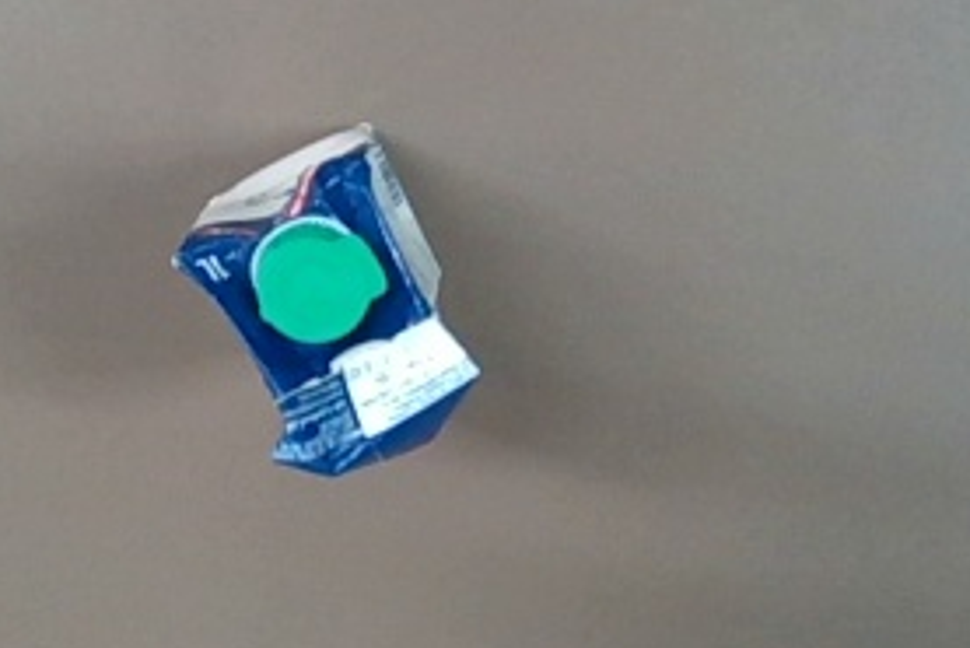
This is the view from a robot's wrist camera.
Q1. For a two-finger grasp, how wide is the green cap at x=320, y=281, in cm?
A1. 3.5 cm.

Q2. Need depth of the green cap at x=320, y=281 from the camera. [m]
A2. 0.374 m.

